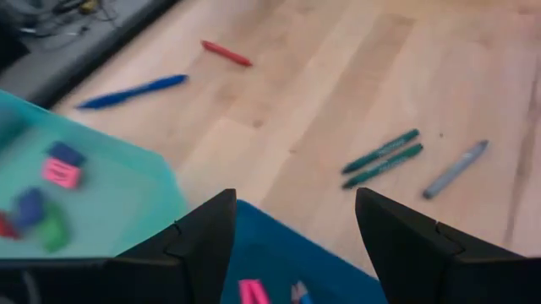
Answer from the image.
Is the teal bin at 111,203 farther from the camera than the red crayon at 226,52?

No.

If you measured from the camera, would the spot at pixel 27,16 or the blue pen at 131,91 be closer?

The blue pen at 131,91.

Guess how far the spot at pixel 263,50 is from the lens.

359 mm.

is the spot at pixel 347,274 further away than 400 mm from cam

No.

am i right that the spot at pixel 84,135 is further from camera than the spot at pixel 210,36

No.

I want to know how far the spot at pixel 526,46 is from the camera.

315 mm.

